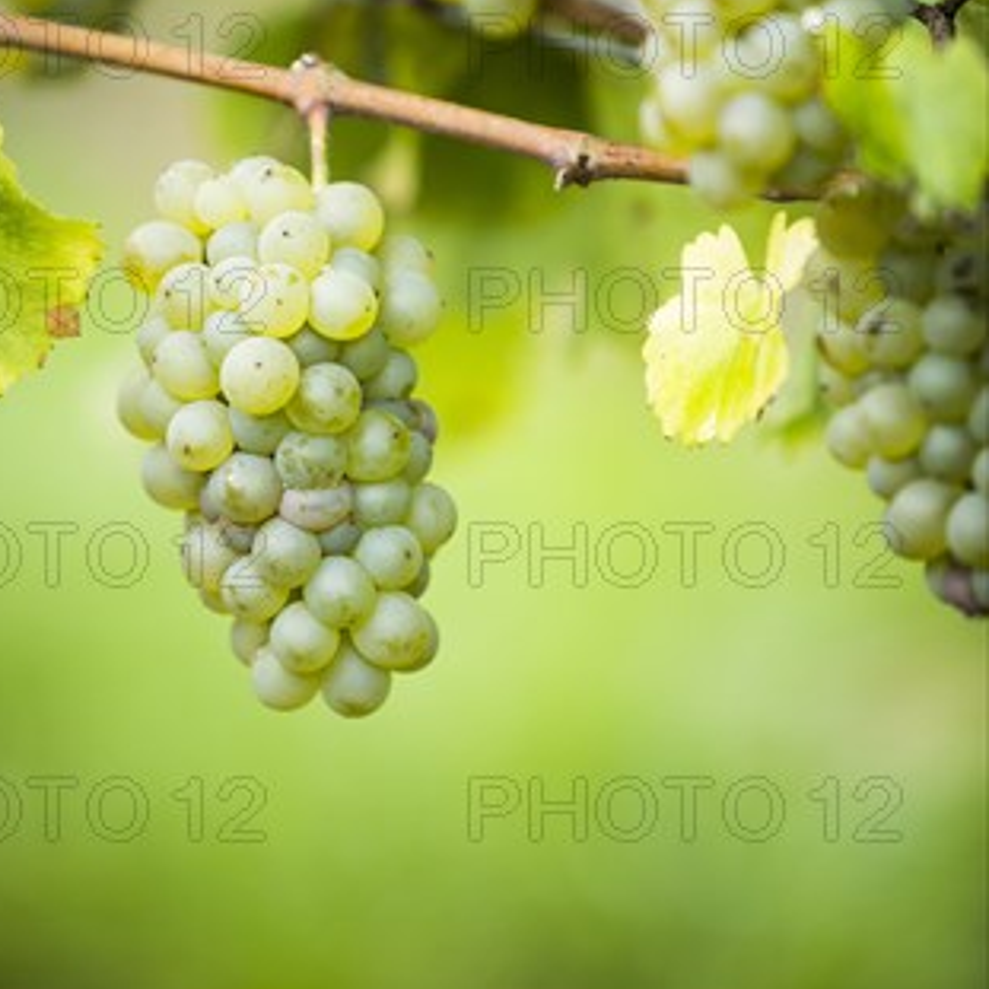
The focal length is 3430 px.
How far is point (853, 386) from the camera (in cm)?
83.6
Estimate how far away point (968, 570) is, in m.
0.82
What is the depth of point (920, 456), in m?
0.82
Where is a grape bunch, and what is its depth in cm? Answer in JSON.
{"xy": [290, 424], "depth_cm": 80.7}
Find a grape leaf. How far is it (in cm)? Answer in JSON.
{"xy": [723, 335], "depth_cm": 82.7}
